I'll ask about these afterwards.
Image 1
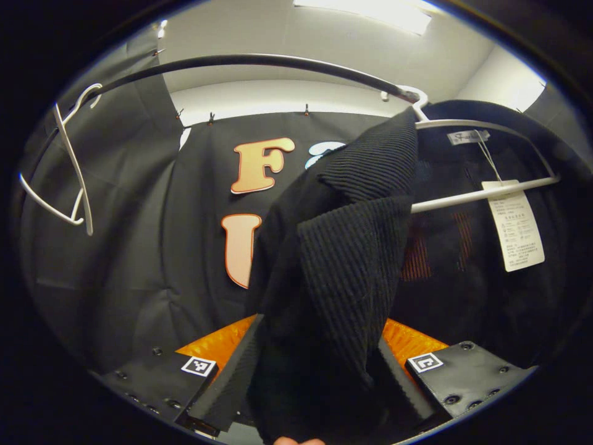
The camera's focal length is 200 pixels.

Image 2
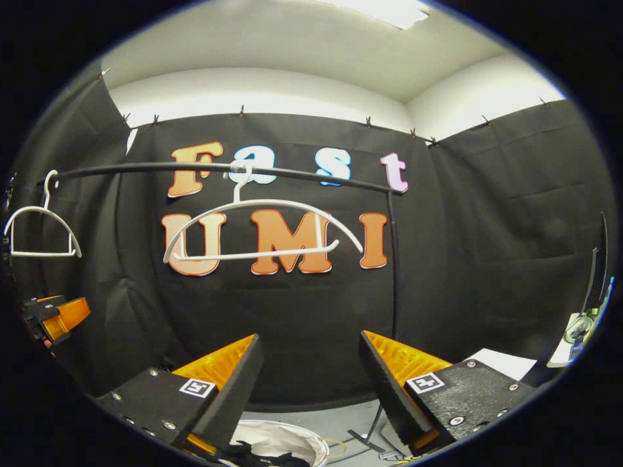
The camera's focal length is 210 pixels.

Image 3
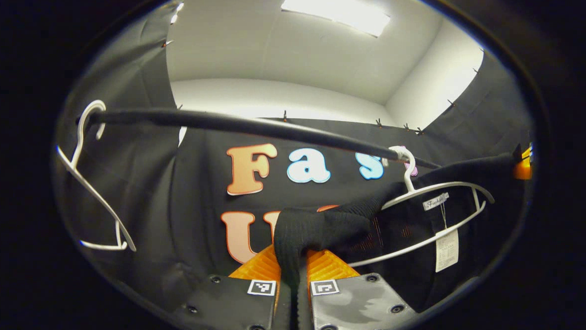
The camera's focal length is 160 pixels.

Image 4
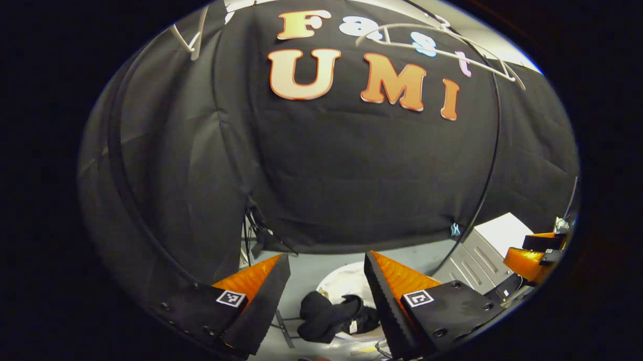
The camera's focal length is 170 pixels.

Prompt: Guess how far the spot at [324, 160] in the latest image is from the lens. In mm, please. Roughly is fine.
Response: 783

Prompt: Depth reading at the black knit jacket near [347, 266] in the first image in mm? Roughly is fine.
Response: 84

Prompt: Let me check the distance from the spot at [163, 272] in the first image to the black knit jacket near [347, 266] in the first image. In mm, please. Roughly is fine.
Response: 779

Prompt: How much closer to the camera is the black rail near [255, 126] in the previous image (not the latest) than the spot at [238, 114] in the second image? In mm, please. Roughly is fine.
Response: 896

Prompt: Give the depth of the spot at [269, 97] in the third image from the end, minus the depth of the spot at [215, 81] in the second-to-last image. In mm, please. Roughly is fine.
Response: 216

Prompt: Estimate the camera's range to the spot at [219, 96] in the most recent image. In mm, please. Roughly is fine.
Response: 569

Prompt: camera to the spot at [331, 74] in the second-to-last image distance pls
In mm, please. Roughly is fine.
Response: 1574

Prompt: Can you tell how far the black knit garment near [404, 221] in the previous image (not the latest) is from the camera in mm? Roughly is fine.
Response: 179

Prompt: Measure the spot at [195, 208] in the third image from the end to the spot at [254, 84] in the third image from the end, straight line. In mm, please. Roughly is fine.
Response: 1654

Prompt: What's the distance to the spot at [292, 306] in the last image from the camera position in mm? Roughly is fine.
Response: 635

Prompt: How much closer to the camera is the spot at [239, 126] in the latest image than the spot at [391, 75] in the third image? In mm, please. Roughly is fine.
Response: 823

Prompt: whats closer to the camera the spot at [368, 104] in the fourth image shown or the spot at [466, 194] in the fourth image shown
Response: spot at [368, 104] in the fourth image shown

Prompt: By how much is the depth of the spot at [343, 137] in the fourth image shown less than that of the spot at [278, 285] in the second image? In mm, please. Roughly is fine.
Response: 214

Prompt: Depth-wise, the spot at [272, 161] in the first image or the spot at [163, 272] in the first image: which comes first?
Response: spot at [163, 272] in the first image

